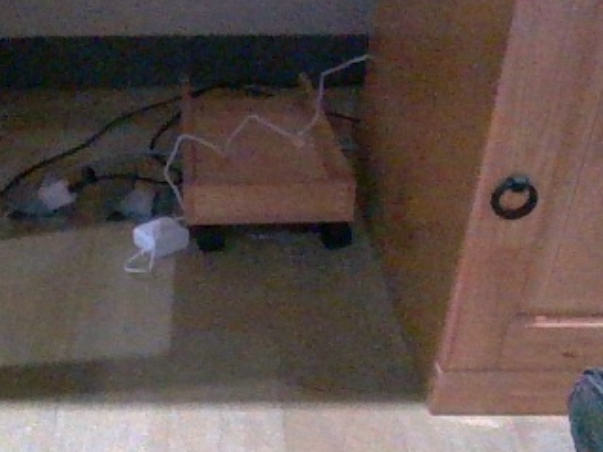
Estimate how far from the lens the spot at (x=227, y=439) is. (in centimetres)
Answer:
81.8cm
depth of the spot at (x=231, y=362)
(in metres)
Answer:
0.923m
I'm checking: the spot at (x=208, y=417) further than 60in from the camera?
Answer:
no
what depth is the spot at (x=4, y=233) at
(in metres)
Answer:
1.131m
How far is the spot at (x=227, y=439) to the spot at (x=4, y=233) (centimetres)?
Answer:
54.2cm
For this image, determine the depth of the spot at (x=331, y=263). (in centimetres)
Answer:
111.9cm
